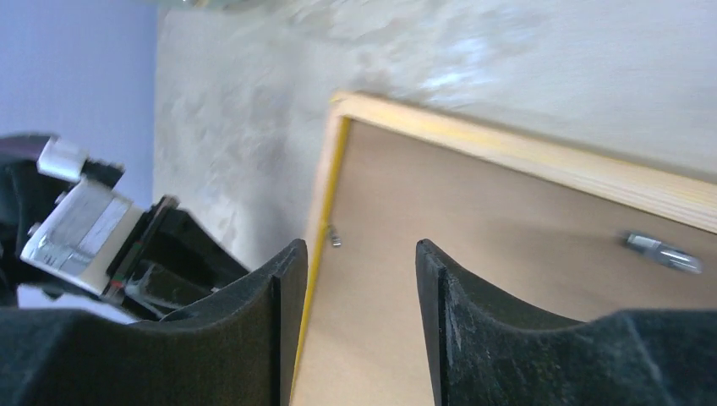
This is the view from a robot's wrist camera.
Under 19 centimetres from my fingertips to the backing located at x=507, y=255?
Yes
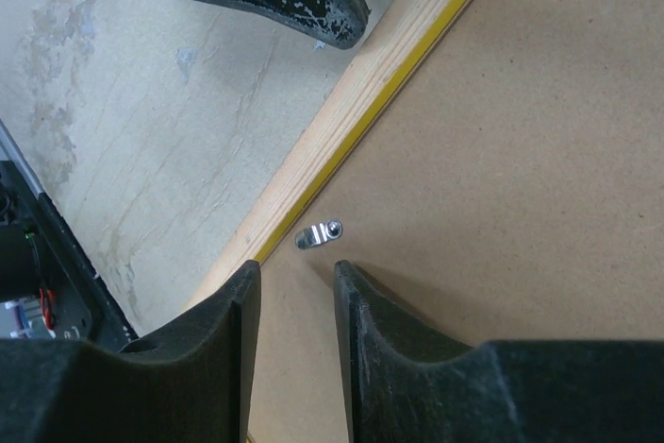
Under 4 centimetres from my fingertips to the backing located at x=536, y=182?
No
